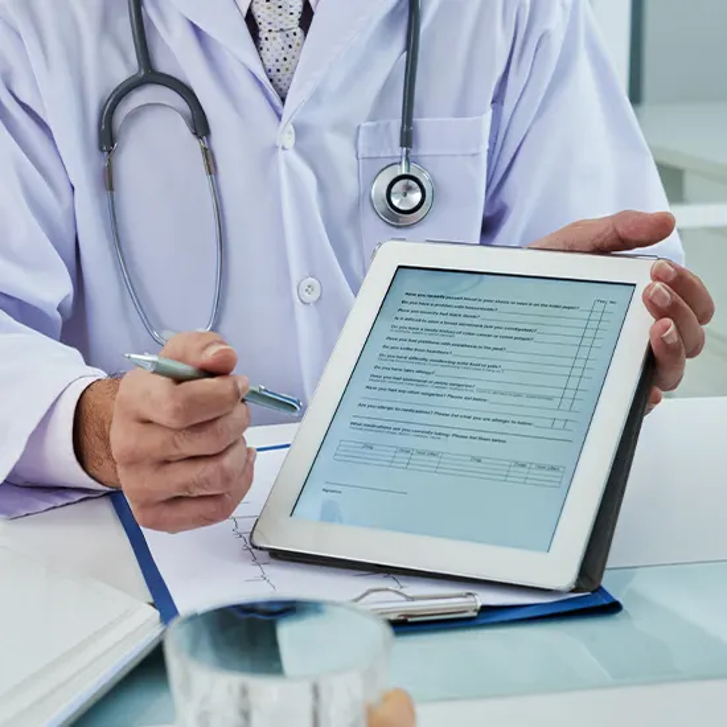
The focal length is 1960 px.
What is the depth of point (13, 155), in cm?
147.0
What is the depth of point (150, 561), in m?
1.12
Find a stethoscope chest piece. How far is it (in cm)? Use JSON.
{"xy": [402, 194], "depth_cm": 154.7}
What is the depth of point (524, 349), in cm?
115.6
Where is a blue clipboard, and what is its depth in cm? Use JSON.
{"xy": [484, 615], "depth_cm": 103.9}
